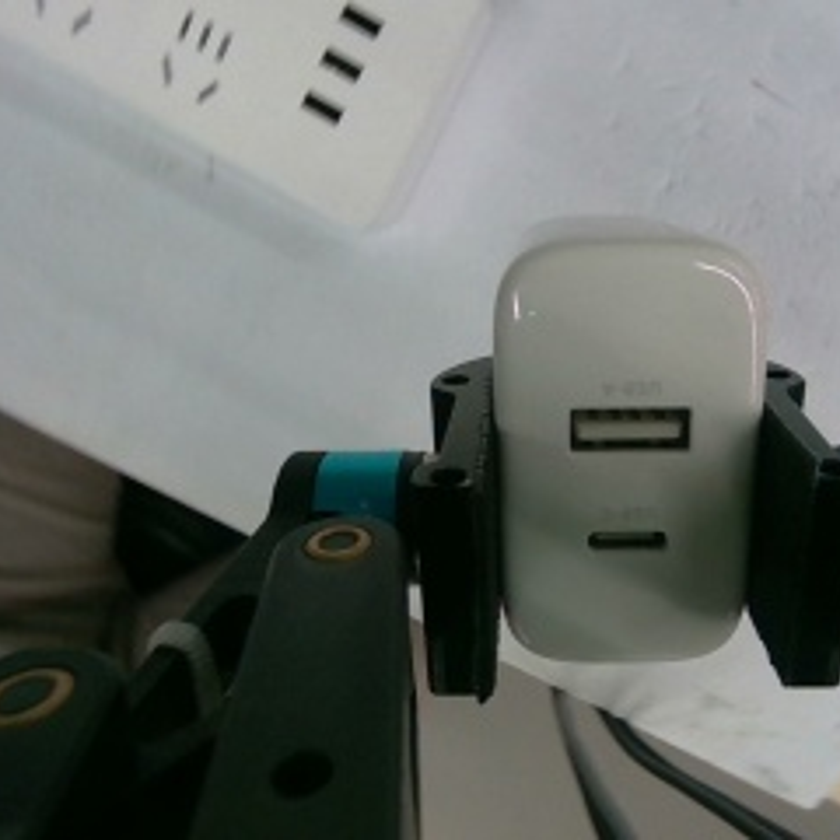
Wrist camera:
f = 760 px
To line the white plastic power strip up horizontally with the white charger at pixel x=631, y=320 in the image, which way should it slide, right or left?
right

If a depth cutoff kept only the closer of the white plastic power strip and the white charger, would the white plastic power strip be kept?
no

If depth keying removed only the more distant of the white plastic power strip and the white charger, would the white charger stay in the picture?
yes

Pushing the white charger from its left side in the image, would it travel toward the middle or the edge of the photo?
the edge

